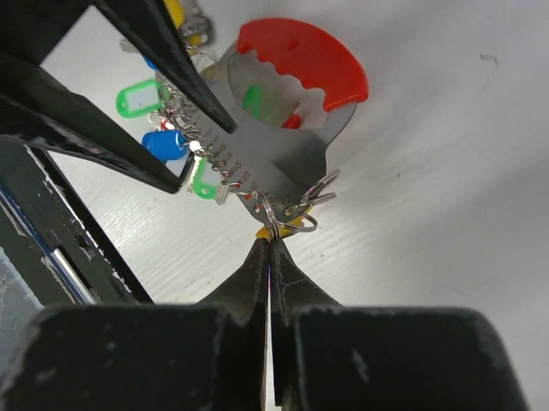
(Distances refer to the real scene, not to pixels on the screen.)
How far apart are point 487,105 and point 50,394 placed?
0.218 meters

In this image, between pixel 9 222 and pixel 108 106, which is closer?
pixel 108 106

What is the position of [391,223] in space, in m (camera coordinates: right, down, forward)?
(0.075, 0.011, 0.215)

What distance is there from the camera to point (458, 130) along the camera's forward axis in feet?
0.623

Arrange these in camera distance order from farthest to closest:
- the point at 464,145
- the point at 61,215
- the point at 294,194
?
the point at 61,215
the point at 464,145
the point at 294,194

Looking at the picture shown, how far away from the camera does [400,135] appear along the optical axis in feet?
0.658

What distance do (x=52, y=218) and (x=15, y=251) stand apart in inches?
2.68

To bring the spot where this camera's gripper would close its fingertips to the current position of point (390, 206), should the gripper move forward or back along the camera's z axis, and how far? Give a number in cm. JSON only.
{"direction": "forward", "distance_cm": 6.3}

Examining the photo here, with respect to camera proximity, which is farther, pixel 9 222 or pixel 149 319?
pixel 9 222

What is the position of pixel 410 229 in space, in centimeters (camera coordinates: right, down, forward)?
(8.6, 1.5, 21.2)

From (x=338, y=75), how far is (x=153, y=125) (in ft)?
0.531

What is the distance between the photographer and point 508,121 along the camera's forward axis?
181mm

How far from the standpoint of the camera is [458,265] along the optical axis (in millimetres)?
207

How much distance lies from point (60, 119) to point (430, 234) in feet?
0.656

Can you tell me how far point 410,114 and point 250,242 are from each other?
13.9 centimetres

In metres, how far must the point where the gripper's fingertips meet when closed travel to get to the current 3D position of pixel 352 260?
0.099

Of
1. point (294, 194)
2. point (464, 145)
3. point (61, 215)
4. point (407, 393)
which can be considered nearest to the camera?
point (407, 393)

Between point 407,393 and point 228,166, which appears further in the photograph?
point 228,166

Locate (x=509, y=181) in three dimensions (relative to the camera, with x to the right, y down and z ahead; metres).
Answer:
(0.133, -0.014, 0.187)

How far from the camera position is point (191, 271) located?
0.278 metres

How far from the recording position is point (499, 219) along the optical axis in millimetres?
194

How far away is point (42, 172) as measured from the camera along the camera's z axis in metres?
0.305

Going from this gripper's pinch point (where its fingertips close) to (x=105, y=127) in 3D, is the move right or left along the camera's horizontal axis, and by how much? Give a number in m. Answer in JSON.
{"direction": "left", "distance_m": 0.067}

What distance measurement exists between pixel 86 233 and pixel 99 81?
13.5cm

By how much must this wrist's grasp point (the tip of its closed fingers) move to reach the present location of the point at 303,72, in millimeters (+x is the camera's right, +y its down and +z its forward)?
(16, -81, 10)

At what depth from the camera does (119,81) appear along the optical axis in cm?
25.6

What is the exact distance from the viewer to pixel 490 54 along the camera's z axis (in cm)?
17.7
